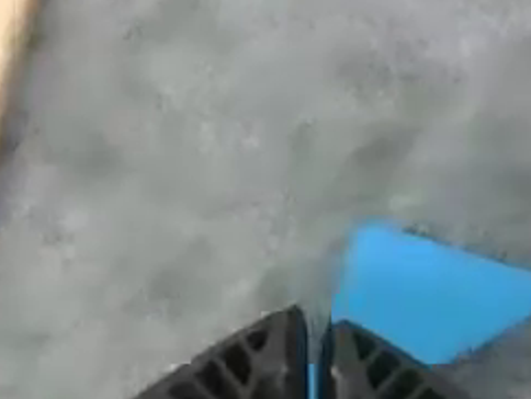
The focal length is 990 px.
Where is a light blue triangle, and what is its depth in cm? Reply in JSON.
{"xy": [431, 286], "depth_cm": 14.8}
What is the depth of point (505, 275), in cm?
15.1
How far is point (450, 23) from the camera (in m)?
0.17
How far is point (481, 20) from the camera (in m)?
0.17
